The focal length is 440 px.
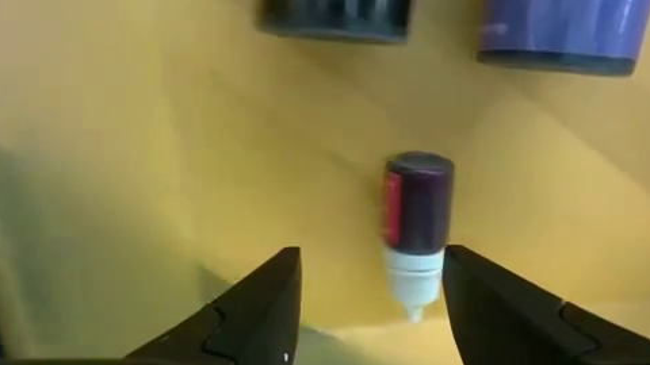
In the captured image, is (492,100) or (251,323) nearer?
(251,323)

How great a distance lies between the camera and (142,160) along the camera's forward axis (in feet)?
0.417

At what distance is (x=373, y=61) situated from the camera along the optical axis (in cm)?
12.0

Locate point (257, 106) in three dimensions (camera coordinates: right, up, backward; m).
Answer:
(-0.018, 0.021, -0.123)

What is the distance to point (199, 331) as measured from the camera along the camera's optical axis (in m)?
0.066

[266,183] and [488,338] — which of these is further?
[266,183]

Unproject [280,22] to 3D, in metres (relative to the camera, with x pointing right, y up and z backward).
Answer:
(-0.009, 0.034, -0.096)

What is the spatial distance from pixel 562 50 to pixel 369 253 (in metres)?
0.075

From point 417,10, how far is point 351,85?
0.026m

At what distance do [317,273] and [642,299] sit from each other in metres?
0.107

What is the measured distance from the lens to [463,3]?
116 millimetres

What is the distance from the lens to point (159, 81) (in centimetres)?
12.1

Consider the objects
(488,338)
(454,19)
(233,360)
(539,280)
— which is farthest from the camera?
(539,280)

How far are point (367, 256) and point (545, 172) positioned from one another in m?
0.058

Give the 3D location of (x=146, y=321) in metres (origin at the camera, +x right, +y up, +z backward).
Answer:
(-0.056, -0.044, -0.140)

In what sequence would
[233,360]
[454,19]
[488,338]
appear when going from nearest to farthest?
[233,360]
[488,338]
[454,19]

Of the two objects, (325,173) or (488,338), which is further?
(325,173)

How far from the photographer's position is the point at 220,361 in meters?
0.058

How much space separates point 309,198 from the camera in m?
0.129

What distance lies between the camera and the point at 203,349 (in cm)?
6.1

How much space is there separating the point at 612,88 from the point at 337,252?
92 mm

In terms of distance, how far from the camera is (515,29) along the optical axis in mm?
95

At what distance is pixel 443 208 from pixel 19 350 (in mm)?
143
